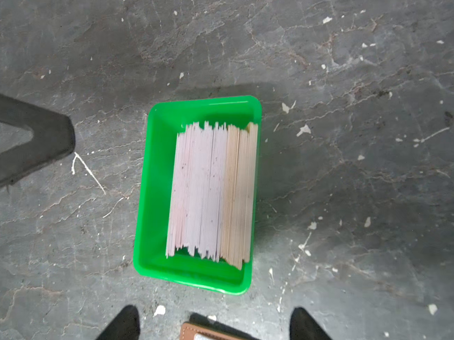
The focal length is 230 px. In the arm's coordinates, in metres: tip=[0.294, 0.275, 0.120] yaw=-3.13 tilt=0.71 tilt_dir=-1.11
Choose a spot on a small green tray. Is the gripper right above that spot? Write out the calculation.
Small green tray: pixel (199, 272)
Going straight down, the gripper lands at: (247, 281)
Error right in the image: about -0.037 m
Error up in the image: about 0.001 m
Image right, in the arm's axes = (cos(yaw), sin(yaw)) = (cos(-3.13), sin(-3.13)) = (-1.000, -0.012)
Image up, in the arm's axes = (-sin(yaw), cos(yaw)) = (0.012, -1.000)
Move = error right * image right + error up * image up = -0.037 * (-1.000, -0.012) + 0.001 * (0.012, -1.000) = (0.037, -0.001) m
Target = tip + move = (0.294, 0.275) + (0.037, -0.001) = (0.331, 0.274) m
Length of the move = sqrt(0.037^2 + (-0.001)^2) = 0.037 m
Lined up (within 0.02 m)? 0.037 >= 0.02, so no
